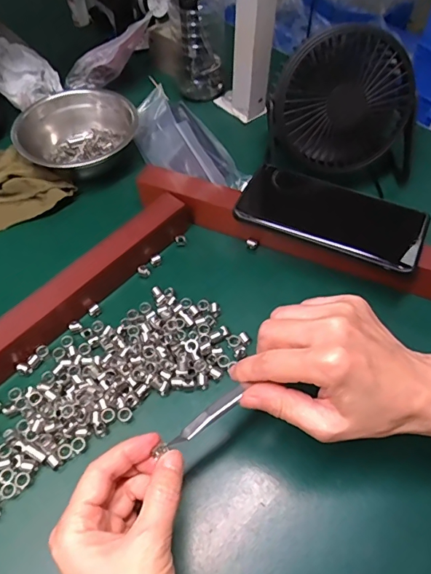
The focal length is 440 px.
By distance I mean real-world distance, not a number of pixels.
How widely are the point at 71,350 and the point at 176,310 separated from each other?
92 mm

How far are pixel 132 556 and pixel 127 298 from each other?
0.723 feet

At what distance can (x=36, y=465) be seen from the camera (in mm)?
313

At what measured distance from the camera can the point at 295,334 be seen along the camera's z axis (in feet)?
0.828

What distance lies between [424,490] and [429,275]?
0.544 feet

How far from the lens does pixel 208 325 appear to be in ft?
1.218

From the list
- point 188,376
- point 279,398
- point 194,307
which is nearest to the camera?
point 279,398

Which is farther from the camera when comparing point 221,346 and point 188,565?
point 221,346

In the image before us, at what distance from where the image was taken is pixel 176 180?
0.424m

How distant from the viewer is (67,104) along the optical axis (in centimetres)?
47.5

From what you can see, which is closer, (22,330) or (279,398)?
(279,398)

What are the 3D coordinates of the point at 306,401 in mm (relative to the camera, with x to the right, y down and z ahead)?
(52, 66, 252)

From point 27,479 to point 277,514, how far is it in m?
0.175

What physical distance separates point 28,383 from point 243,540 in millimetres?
197

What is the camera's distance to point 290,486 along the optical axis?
1.007ft

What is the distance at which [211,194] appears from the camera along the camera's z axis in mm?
412

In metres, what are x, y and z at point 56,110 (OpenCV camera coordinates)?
(-0.169, -0.187, 0.466)

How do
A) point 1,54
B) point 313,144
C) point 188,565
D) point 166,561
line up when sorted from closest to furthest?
point 166,561, point 188,565, point 313,144, point 1,54

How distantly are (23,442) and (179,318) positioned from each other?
148 mm

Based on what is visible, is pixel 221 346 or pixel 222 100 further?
pixel 222 100

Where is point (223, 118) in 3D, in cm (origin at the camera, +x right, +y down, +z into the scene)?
(0.9, -20.4, 53.3)

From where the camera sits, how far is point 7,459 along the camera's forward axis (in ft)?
1.026

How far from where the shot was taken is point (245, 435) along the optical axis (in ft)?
1.059
